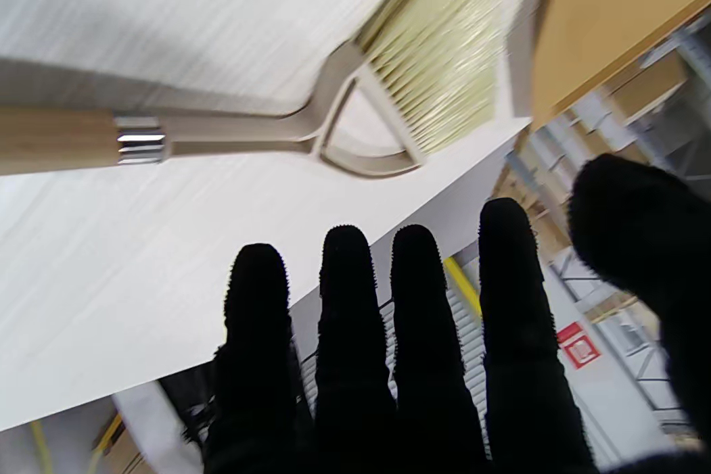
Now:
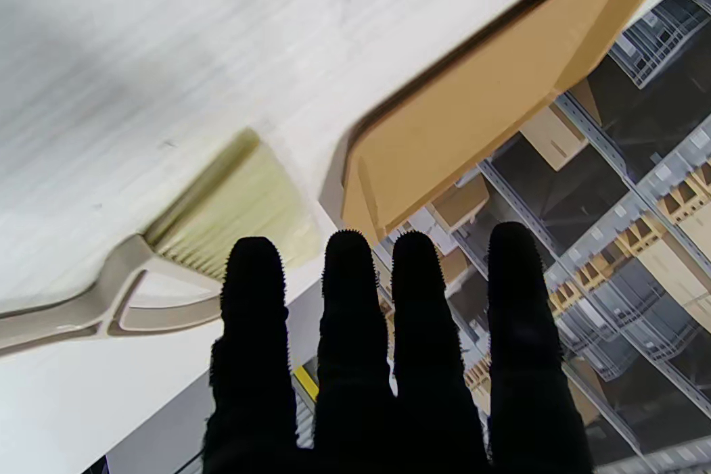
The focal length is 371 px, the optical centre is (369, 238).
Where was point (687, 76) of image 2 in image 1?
out of view
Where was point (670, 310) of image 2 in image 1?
out of view
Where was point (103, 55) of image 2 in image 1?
out of view
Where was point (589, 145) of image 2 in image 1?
out of view
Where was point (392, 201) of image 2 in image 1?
[579, 59]
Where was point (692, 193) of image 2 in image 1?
out of view
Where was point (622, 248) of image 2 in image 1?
out of view
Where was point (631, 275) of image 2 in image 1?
out of view
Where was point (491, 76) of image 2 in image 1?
out of view
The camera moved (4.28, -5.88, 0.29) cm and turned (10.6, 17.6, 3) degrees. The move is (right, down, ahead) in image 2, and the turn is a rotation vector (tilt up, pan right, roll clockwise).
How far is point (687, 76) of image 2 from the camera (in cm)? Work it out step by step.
In image 1: out of view, so can't triangulate
Depth by eye ≈ 54.9 cm
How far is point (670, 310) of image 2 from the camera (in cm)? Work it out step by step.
In image 1: out of view, so can't triangulate
Depth by eye ≈ 55.0 cm
